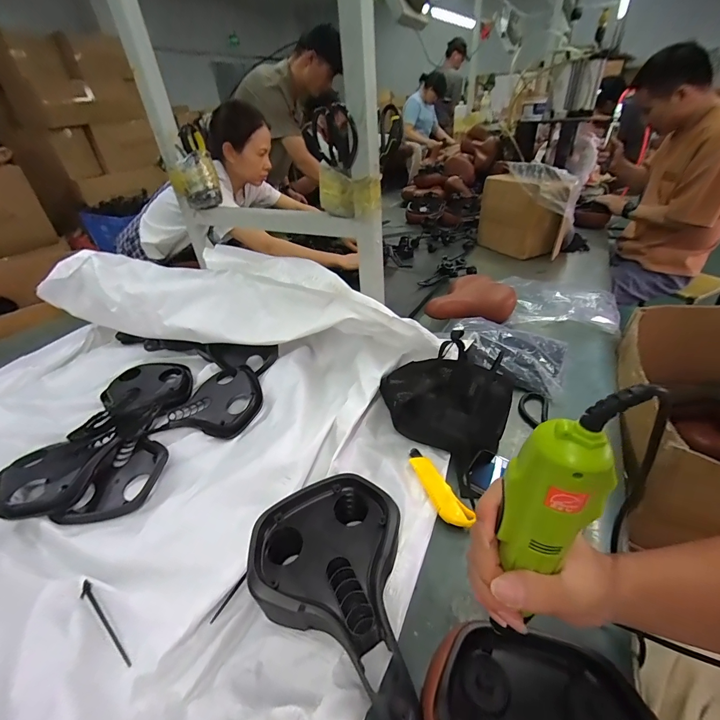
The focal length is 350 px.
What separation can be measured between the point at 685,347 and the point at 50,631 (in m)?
1.254

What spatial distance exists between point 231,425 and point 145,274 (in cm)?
51.3

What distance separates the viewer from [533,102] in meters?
1.751

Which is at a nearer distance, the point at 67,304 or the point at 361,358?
the point at 361,358

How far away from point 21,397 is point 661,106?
214.7 centimetres

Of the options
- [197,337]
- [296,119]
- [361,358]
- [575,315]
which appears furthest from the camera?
[296,119]

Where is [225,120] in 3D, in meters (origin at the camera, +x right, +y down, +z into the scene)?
(-0.406, -0.720, 1.060)

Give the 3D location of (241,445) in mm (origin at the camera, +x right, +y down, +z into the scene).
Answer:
(-204, 146, 606)

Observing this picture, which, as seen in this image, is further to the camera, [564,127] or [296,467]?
[564,127]

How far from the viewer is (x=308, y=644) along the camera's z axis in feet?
1.303

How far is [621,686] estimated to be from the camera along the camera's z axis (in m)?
0.307

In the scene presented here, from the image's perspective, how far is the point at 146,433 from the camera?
2.038ft

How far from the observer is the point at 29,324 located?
116.0 centimetres

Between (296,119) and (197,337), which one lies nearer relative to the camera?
(197,337)

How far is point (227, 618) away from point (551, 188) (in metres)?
1.351

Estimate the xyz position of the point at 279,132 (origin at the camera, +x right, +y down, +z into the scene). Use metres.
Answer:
(-0.365, -1.029, 1.589)

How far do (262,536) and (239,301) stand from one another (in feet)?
1.689

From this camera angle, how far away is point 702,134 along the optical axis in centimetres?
119.7

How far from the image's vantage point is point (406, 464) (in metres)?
0.586

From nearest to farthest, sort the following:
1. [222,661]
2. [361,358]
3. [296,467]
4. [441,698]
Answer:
1. [441,698]
2. [222,661]
3. [296,467]
4. [361,358]

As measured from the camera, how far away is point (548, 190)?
112.3 centimetres

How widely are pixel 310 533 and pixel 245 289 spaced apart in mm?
547

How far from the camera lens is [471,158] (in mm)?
2003
